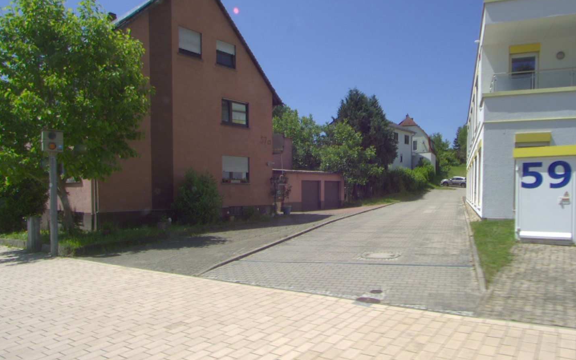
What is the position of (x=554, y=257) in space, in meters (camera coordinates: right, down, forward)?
(5.17, 1.43, 7.12)

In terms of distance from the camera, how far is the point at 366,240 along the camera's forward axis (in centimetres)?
1070

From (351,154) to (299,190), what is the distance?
18.5ft

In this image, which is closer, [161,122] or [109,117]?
[109,117]

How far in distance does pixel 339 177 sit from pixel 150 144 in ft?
57.8

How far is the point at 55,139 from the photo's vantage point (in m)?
11.1

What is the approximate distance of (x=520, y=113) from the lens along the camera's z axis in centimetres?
1298

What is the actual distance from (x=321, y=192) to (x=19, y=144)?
2004 cm

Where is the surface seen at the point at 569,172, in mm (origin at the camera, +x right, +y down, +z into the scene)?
(6073, -168, 8004)

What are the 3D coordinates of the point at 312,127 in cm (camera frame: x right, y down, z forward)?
(247, -488, 3879)

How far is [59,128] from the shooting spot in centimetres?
1214

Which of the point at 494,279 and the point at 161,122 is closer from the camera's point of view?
the point at 494,279

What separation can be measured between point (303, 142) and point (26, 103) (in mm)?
30069

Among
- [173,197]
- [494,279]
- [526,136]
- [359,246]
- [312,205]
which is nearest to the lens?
[494,279]

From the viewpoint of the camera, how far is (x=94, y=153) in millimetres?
13054

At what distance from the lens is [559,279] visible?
560 centimetres

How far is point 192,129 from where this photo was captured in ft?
61.3

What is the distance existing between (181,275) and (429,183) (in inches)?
2135

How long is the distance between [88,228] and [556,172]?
52.6 ft

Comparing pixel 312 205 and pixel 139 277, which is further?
pixel 312 205

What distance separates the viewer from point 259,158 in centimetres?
2153

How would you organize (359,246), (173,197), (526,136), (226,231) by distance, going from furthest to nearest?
1. (173,197)
2. (226,231)
3. (526,136)
4. (359,246)

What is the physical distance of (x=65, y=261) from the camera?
33.5ft
